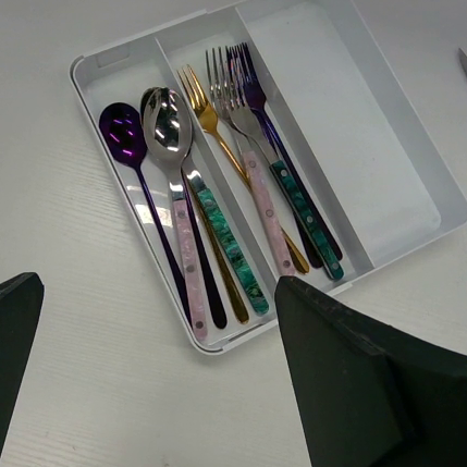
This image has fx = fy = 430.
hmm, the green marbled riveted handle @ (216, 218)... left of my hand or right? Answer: right
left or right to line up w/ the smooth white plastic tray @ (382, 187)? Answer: right
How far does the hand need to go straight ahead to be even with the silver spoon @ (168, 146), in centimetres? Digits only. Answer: 20.3
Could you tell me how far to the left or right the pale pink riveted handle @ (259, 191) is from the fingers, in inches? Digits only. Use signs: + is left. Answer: -3.1
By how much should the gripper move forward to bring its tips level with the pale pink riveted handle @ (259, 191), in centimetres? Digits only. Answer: 18.4
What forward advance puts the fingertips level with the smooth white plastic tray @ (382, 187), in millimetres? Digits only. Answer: 201
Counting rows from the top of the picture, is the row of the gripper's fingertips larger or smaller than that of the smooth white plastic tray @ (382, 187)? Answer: larger
